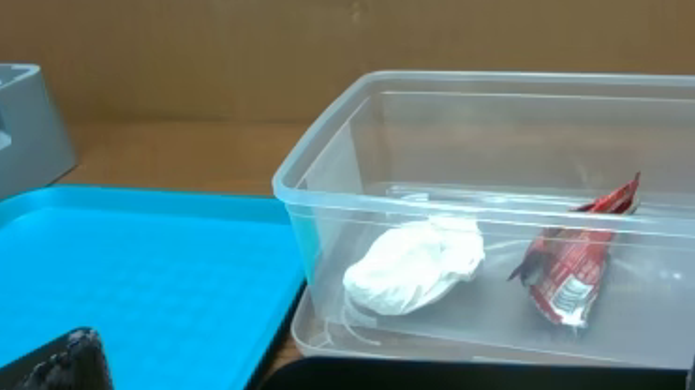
Looking at this frame, should the TCP go left to align with the red snack wrapper? (yes/no)
no
Should the TCP slide left or right to align with the white tissue?
right
Suppose you drive the end effector forward by 130 millimetres. Would you still come up short of the red snack wrapper? (yes/no)
yes
How much more forward travel do the fingers need to be level with the white tissue (millimetres)?
228 millimetres
